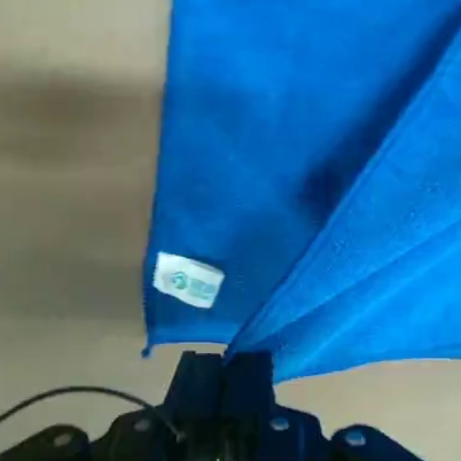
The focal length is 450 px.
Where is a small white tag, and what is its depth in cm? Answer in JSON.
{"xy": [187, 283], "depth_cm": 22.5}
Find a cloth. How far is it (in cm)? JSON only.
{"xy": [343, 103], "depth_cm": 20.3}
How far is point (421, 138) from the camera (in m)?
0.211
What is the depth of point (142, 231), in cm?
21.5
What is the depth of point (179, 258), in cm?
22.0
